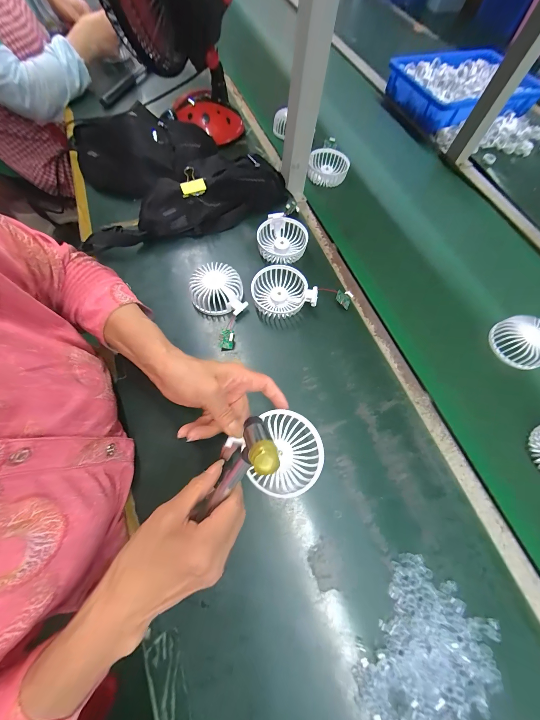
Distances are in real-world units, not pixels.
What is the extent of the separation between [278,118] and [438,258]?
0.479 meters

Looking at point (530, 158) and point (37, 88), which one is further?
point (530, 158)

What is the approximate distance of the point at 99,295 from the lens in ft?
0.958

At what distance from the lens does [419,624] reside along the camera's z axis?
275 mm

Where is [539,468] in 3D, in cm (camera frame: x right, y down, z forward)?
(37.3, 14.9, 35.1)

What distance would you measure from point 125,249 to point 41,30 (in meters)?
0.741

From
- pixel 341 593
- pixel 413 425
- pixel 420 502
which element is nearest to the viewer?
pixel 341 593

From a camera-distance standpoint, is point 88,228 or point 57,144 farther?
point 57,144

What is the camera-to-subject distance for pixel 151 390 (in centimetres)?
37.8

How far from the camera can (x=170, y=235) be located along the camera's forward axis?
466 millimetres

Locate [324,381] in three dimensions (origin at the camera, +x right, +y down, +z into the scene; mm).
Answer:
(82, 32, 382)

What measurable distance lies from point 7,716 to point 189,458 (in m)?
0.221

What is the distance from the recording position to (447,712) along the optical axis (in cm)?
25.1

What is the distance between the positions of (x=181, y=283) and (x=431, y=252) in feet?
1.674

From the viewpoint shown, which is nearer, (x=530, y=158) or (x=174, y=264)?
(x=174, y=264)

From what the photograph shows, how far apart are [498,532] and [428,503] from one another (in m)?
0.088

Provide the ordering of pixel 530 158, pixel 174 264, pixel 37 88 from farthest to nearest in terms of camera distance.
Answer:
pixel 530 158
pixel 37 88
pixel 174 264

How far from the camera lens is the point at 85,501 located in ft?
0.810

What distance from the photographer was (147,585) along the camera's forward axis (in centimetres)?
18.5

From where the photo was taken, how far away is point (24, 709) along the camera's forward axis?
172mm

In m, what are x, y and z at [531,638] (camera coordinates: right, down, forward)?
(0.285, 0.304, 0.277)

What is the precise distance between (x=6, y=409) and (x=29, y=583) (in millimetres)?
139

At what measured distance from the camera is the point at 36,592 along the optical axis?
8.12 inches
